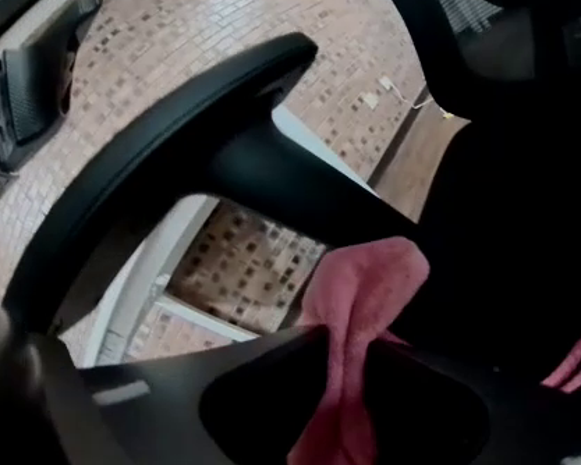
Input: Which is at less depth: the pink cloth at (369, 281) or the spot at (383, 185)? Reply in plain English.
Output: Between the spot at (383, 185) and the pink cloth at (369, 281), the nearer to the camera turns out to be the pink cloth at (369, 281).
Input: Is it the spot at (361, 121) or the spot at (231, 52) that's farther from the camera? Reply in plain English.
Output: Of the spot at (361, 121) and the spot at (231, 52), the more distant from the viewpoint is the spot at (361, 121).
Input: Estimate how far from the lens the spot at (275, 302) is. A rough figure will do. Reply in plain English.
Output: In camera coordinates, the spot at (275, 302) has a depth of 1122 millimetres.
